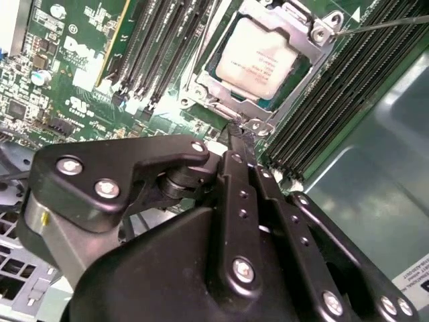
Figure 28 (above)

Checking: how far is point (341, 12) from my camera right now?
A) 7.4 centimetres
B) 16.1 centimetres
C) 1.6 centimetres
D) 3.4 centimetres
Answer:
B
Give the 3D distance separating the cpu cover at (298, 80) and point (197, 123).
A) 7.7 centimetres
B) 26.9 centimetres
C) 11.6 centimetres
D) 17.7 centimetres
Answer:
A
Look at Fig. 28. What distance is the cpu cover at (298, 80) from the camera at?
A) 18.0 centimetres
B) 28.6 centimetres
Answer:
A
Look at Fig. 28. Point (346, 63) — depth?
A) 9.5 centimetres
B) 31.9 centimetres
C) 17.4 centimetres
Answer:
C
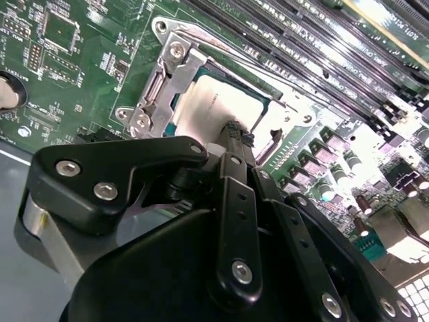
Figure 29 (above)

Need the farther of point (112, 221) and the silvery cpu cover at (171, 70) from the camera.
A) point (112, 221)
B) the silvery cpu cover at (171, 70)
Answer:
B
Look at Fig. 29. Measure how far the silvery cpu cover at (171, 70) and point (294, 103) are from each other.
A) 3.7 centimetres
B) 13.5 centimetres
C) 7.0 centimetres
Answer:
C
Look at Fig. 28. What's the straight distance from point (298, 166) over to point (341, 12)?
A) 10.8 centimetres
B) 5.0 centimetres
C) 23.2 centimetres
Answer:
A
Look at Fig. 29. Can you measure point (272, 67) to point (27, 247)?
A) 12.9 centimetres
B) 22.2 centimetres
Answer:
A
